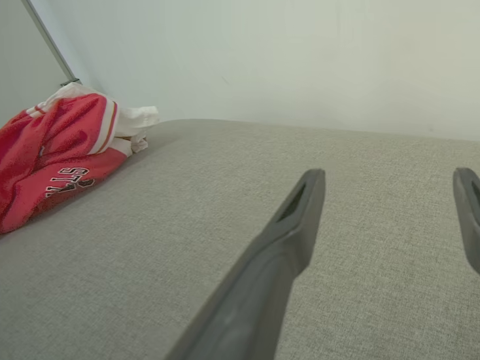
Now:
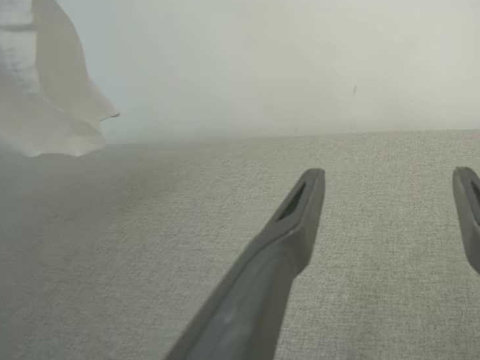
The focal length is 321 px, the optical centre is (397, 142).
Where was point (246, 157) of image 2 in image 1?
[412, 156]
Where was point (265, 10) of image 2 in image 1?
[430, 9]
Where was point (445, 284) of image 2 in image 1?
out of view
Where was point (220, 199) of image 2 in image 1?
[401, 197]
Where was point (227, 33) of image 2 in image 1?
[387, 30]
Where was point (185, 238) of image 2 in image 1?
[377, 233]
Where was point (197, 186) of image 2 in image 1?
[373, 179]
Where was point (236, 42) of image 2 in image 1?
[394, 39]
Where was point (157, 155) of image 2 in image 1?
[325, 141]
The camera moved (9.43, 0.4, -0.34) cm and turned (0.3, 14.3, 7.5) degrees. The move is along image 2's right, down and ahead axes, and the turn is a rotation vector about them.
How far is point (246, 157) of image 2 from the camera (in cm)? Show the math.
Match in image 1: (412, 156)
Lens distortion: small
Corrected for the turn = (412, 156) rotated by (-0.3, -14.3, -7.5) degrees = (333, 161)
Disparity in x = 333 − 246 = 87 px
Pixels from centre = 333 − 397 = -64 px
Depth = (focal length × move right − pixels from centre × move ahead) ÷ disparity = (321 × 9.43 − (-64) × (-0.34)) ÷ 87 = (3027.03 − 21.76) ÷ 87 = 3005.27 ÷ 87 = 34.5 cm
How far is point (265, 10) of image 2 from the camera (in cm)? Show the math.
Match in image 1: (430, 9)
Lens distortion: small
Corrected for the turn = (430, 9) rotated by (-0.3, -14.3, -7.5) degrees = (332, 11)
Disparity in x = 332 − 265 = 67 px
Pixels from centre = 332 − 397 = -65 px
Depth = (focal length × move right − pixels from centre × move ahead) ÷ disparity = (321 × 9.43 − (-65) × (-0.34)) ÷ 67 = (3027.03 − 22.1) ÷ 67 = 3004.93 ÷ 67 = 44.8 cm
